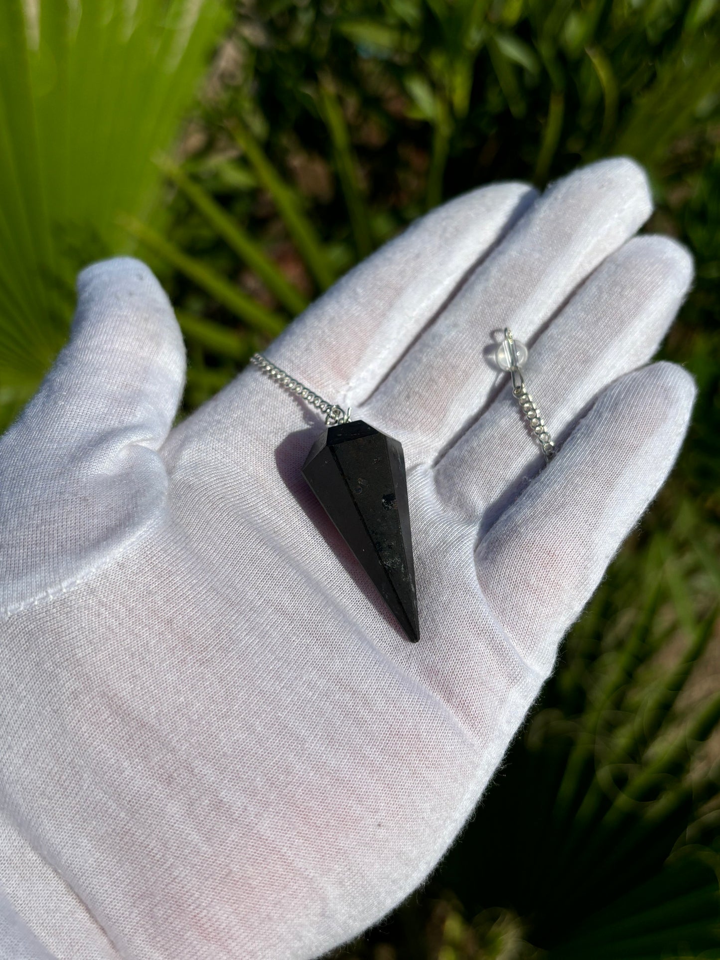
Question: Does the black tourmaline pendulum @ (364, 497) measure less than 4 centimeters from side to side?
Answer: Yes

